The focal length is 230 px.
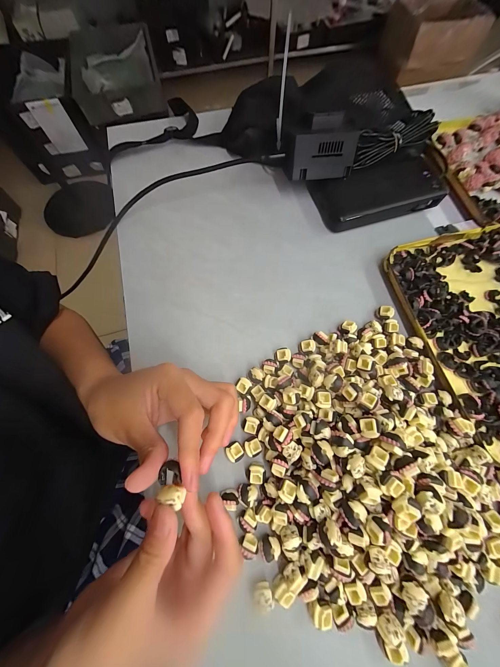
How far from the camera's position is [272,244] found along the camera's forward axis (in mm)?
294

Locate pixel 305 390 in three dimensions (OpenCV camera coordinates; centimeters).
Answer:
(5.1, 5.2, 21.1)

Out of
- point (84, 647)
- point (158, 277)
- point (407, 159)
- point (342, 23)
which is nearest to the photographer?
point (84, 647)

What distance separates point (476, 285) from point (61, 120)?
173.0 cm

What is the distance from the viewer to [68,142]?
3.865ft

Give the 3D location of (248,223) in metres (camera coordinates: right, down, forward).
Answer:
(-0.002, -0.143, 0.303)

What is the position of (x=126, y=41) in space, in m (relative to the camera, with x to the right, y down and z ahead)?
(-0.741, -1.752, 1.392)

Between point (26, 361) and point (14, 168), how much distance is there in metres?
1.863

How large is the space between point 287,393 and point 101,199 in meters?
1.648

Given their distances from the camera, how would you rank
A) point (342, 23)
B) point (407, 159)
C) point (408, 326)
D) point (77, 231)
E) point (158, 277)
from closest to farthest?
point (408, 326), point (158, 277), point (407, 159), point (77, 231), point (342, 23)

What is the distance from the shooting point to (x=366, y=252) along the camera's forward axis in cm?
29.5

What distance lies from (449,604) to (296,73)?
2.815 meters

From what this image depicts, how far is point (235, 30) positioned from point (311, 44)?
546 millimetres

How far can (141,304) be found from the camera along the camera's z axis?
26.6cm

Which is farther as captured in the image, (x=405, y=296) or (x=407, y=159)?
(x=407, y=159)

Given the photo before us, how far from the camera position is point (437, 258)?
283 mm

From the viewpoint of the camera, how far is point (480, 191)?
12.80 inches

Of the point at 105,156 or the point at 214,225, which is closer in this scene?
the point at 214,225

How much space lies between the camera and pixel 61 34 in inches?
51.31

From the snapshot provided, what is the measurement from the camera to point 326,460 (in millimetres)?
180

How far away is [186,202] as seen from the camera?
1.041ft

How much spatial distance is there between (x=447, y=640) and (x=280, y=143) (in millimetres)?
526

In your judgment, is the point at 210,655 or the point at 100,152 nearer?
the point at 210,655
